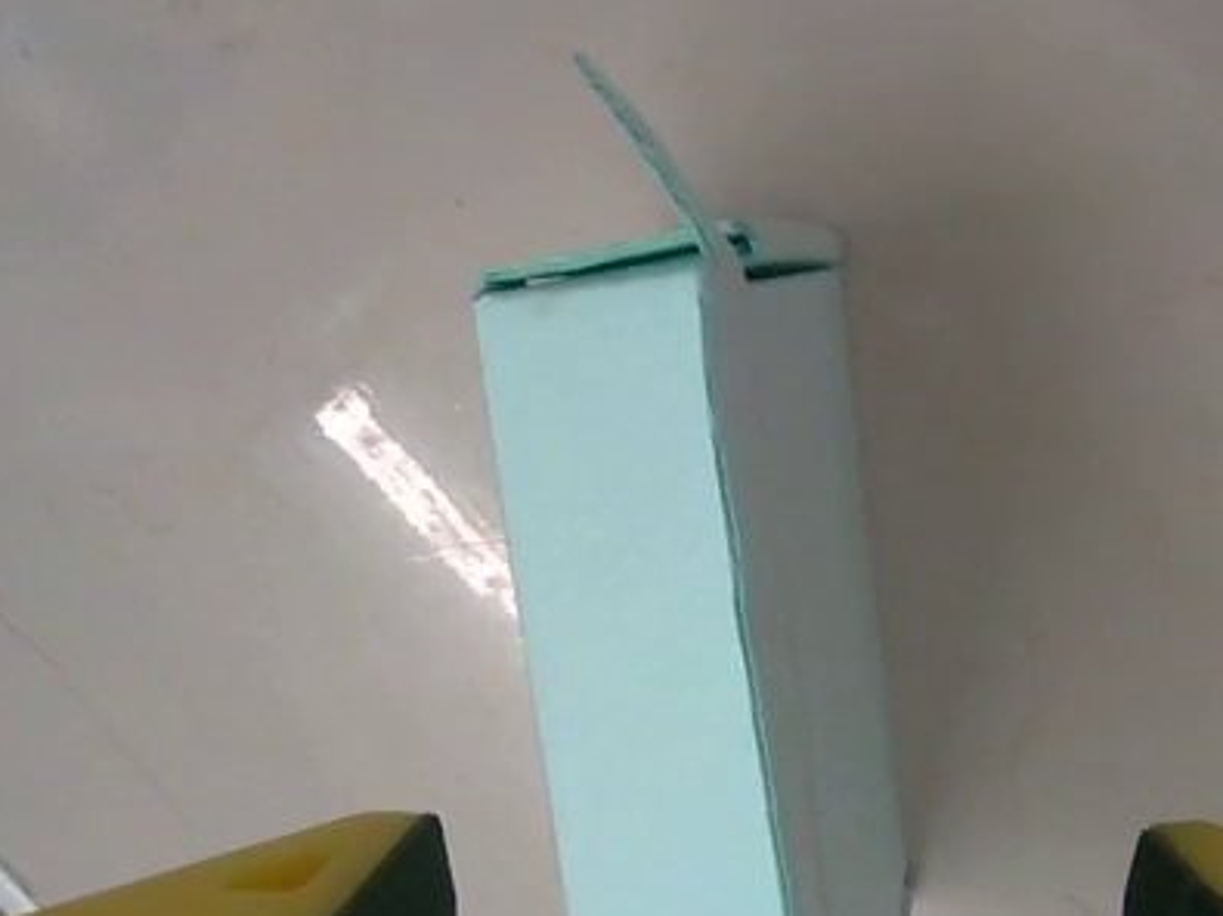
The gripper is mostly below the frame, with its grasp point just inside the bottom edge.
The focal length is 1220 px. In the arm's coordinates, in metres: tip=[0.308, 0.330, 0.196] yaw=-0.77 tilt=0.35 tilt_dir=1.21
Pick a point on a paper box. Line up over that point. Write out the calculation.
Paper box: pixel (704, 719)
Going straight down, the gripper lands at: (902, 476)
Gap right in the picture: about -0.023 m
Gap up in the picture: about -0.018 m
Picture right, in the arm's axes = (cos(yaw), sin(yaw)) = (cos(-0.77), sin(-0.77)) = (0.718, -0.696)
Picture up, in the arm's axes = (-sin(yaw), cos(yaw)) = (0.696, 0.718)
Move = gap right * picture right + gap up * picture up = -0.023 * (0.718, -0.696) + (-0.018) * (0.696, 0.718) = (-0.029, 0.003) m
Target = tip + move = (0.308, 0.330) + (-0.029, 0.003) = (0.279, 0.333) m
Distance to move = sqrt((-0.029)^2 + 0.003^2) = 0.029 m
Lined up before moving (within 0.02 m)? 0.029 >= 0.02, so no
